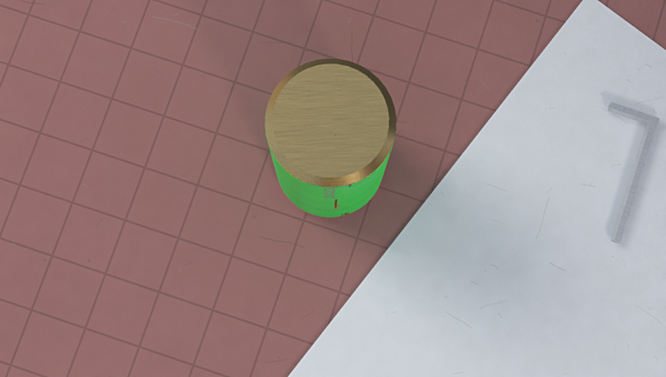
camera distance: the spot at pixel (264, 140) less than the can seen at (330, 135)? Reply YES or NO. Answer: NO
Determine whether the spot at pixel (319, 24) is positioned farther from the camera than the spot at pixel (354, 82). Reply YES or NO. Answer: YES
Could you estimate how far the spot at pixel (656, 243) is from the camera (millimetres)? Just the number. Answer: 613
Please tell me the depth of the spot at pixel (394, 281) as seen from the camera. Answer in millimetres. Just the number. Answer: 609
